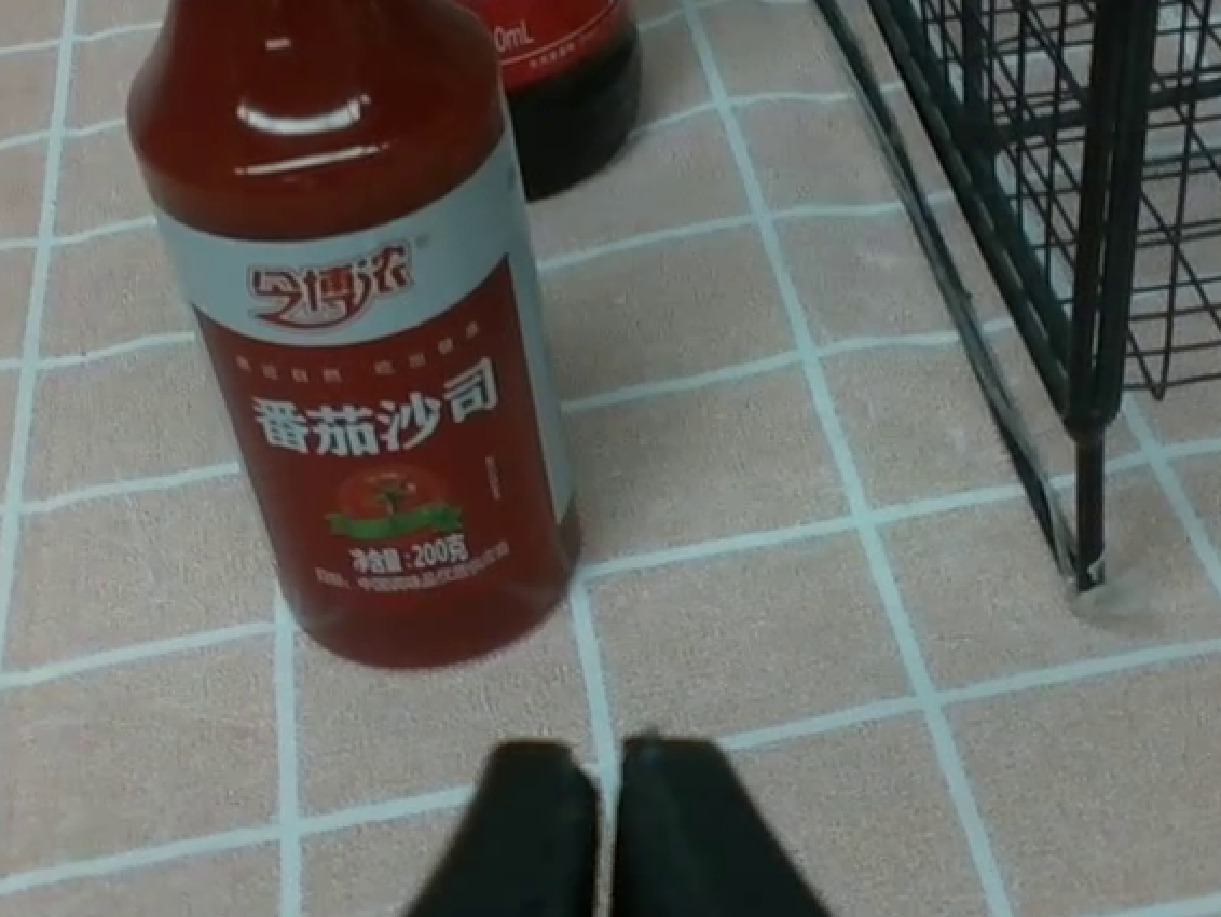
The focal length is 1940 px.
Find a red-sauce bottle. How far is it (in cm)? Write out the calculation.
Location: (320, 100)
Edge pixels: (139, 160), (501, 87)
Size in pixels = √((501 - 139)² + (160 - 87)²) = 369 px
Physical size ≈ 4.8 cm
Depth = focal length × physical size / size in pixels = 1940 × 4.8 / 369 = 25.2 cm
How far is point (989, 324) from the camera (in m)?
0.348
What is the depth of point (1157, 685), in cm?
28.6
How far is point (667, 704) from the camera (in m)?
0.294
